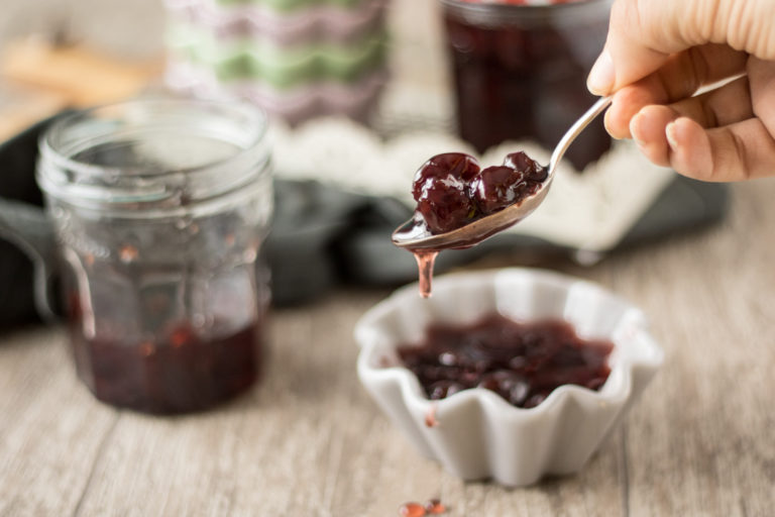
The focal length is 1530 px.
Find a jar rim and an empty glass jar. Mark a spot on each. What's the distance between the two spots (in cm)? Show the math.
Jar rim: at (150, 177), depth: about 45.9 cm
Empty glass jar: at (161, 247), depth: about 47.4 cm
Gap in the image plane: about 2.1 cm
Depth gap = 47.4 - 45.9 = 1.5 cm
Total distance = sqrt(gap in the image plane^2 + depth gap^2) = sqrt(2.1^2 + 1.5^2) = 2.6 cm
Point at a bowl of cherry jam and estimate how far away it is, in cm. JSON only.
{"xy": [507, 371], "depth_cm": 44.7}
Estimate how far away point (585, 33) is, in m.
0.526
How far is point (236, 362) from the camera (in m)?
0.490
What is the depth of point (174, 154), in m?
0.517
